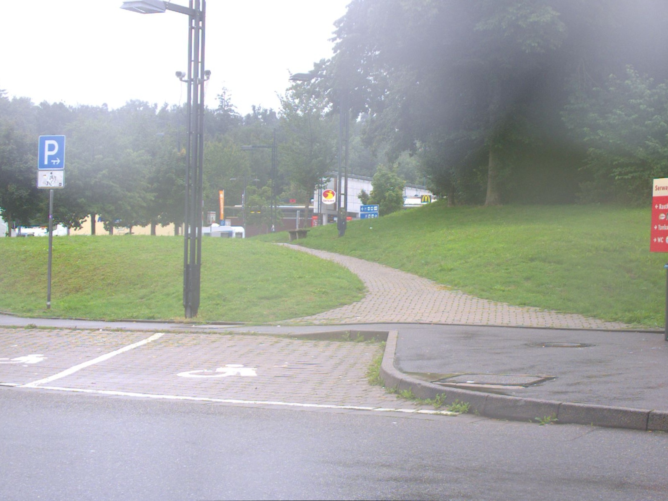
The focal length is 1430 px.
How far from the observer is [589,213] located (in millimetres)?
40461

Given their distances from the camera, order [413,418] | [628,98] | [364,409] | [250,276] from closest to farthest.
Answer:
[413,418] < [364,409] < [250,276] < [628,98]

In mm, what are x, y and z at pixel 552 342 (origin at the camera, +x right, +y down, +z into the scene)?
(2673, 1117, 17591)

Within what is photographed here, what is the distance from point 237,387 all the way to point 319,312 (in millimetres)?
8698

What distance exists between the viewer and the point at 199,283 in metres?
23.1

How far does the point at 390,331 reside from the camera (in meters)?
18.9

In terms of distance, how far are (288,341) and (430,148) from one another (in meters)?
38.1

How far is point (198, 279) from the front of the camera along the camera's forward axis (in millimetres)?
23167

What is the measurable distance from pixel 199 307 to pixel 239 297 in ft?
6.51

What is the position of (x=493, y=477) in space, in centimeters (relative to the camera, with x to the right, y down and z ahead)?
(99, 141, 894)

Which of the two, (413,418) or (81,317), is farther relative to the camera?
(81,317)

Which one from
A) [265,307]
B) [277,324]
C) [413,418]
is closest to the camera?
[413,418]

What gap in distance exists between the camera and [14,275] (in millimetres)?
29562

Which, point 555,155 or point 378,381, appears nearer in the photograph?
point 378,381

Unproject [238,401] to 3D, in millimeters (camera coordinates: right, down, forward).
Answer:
(-903, 1408, 13460)

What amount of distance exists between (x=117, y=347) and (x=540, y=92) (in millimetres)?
30661

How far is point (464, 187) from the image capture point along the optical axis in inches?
2118

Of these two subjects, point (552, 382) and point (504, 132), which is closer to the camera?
point (552, 382)

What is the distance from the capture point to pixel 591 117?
140 ft

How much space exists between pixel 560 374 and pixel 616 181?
30.3m

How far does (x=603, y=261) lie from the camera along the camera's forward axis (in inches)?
1133

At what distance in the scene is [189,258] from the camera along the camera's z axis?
2859cm

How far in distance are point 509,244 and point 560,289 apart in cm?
609
